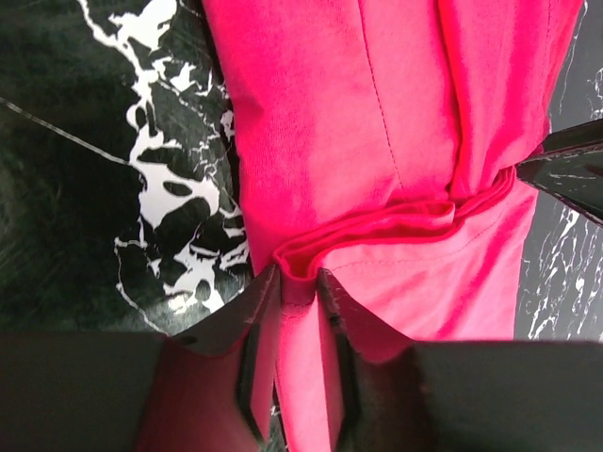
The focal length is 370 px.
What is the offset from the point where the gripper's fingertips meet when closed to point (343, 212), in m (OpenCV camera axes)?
(0.019, -0.027, 0.010)

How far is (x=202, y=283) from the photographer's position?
14.3 centimetres

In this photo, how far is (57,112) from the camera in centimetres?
9.9

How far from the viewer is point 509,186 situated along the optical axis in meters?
0.211

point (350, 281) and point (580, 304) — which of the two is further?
point (580, 304)

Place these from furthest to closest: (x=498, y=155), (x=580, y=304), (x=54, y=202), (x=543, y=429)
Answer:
(x=580, y=304) > (x=498, y=155) > (x=54, y=202) > (x=543, y=429)

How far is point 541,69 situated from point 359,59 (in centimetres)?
11.3

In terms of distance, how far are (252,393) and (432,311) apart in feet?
0.592

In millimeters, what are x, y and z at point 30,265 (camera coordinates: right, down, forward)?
(-81, 11, 108)

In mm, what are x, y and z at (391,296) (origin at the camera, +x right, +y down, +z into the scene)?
(47, 36, 196)

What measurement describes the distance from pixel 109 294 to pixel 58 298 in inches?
0.57

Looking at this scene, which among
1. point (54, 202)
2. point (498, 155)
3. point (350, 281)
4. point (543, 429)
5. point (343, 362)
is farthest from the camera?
point (498, 155)

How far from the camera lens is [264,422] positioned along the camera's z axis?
0.094 metres

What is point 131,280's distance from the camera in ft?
0.416

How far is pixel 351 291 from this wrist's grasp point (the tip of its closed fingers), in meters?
0.039

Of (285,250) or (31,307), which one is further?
(285,250)

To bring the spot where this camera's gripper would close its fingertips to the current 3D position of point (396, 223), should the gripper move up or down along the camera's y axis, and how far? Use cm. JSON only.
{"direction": "up", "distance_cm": 2.2}

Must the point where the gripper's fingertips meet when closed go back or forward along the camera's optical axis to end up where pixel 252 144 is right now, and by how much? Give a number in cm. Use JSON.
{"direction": "back", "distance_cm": 2.1}

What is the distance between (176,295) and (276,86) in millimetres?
84

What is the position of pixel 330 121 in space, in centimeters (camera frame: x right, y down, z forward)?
(1.0, -4.1, 14.0)

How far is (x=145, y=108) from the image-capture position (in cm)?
11.1

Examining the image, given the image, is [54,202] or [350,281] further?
[350,281]

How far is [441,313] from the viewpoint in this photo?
0.232m

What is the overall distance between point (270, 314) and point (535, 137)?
193 millimetres

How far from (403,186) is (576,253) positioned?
0.320 metres

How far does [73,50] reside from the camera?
96mm

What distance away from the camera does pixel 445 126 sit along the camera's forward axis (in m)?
0.176
